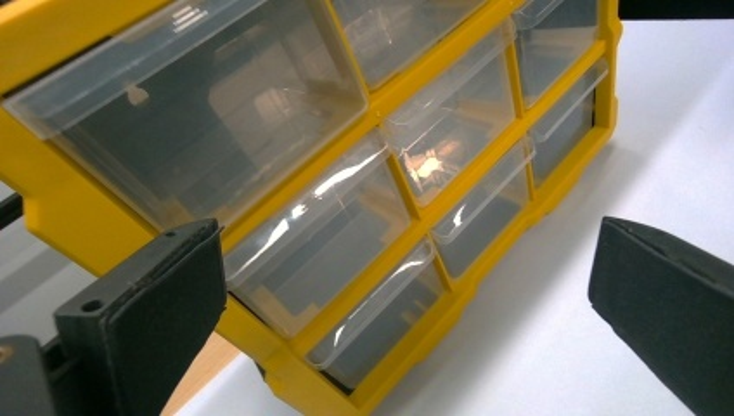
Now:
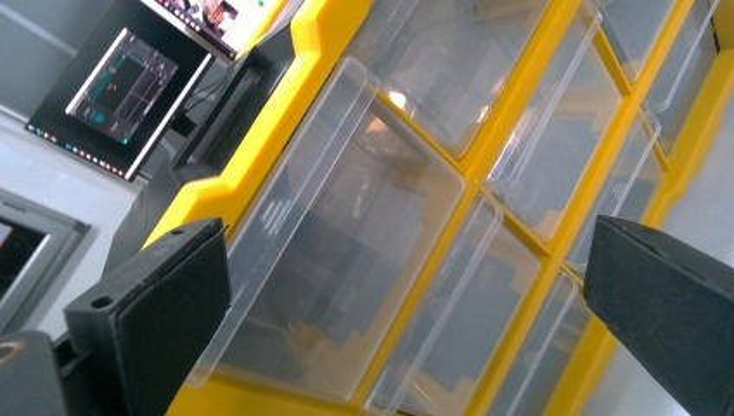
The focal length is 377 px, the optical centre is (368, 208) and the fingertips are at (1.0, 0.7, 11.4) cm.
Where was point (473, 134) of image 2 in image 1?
[388, 75]
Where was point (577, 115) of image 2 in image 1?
[478, 123]
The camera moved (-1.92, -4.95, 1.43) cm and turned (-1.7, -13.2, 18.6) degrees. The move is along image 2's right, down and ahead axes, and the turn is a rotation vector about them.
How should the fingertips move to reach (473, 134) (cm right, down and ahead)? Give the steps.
In image 1: (388, 75)
Lens distortion: small
Corrected for the turn = (388, 75) rotated by (1.7, 13.2, -18.6) degrees = (429, 45)
Shift in y = 45 - 134 = -89 px
Pixels from centre = 45 - 208 = -163 px
Depth = (focal length · move down - pixels from centre · move ahead) / shift = (377 · (-4.95) - (-163) · 1.43) / (-89) = (-1866.15 - (-233.09)) / (-89) = -1633.06 / (-89) = 18.3 cm
Right of the camera = (x - centre x) · depth / focal length = (473 - 368) · 18.3 / 377 = 5.1 cm
Down from the camera = (y - centre y) · depth / focal length = (134 - 208) · 18.3 / 377 = -3.6 cm
Offset = (right, down, depth) - fingertips = (5.1, -3.6, 18.3) - (1.0, 0.7, 11.4) = (4.1, -4.3, 6.9) cm
Is that point where the fingertips would close? no
